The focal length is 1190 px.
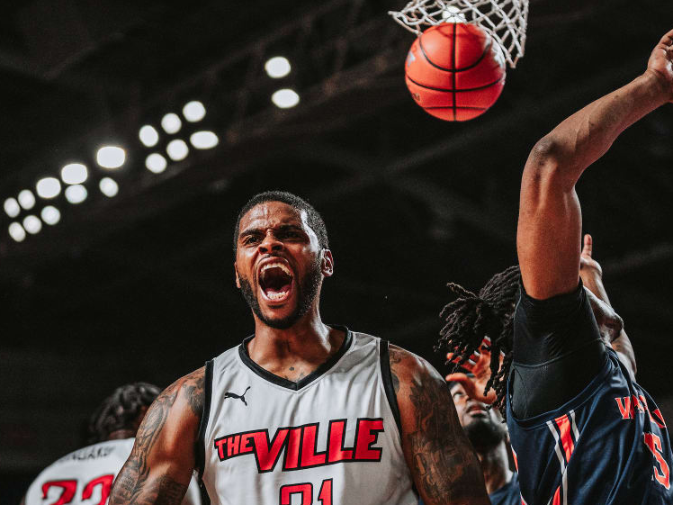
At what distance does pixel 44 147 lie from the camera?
1262 centimetres

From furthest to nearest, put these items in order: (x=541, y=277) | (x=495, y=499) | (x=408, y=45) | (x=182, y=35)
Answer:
(x=182, y=35) > (x=408, y=45) > (x=495, y=499) > (x=541, y=277)

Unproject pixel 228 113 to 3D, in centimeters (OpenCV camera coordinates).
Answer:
(-96, -123, 1063)

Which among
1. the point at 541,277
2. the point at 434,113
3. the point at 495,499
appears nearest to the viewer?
the point at 541,277

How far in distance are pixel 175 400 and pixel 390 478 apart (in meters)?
0.56

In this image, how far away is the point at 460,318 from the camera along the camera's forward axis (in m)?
3.20

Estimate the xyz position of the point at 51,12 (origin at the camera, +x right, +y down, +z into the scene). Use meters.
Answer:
(-2.54, -2.14, 10.65)

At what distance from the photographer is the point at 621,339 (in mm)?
3305

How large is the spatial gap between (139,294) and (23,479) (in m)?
4.01

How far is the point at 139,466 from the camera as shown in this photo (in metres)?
2.80

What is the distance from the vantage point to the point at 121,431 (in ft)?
15.3

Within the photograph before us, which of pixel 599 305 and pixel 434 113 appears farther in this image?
pixel 434 113

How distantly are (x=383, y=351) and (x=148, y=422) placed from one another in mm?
593

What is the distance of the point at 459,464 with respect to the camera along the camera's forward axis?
106 inches

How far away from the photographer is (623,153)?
44.3ft

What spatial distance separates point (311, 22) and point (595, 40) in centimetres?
319

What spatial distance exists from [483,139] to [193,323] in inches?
302

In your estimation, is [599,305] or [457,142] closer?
[599,305]

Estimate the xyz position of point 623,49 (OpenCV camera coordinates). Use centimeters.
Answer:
(279, -197, 1176)

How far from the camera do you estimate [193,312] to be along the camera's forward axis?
733 inches

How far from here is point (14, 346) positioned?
1960 cm

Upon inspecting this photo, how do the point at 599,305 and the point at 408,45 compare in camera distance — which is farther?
the point at 408,45

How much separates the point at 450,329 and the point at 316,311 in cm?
46
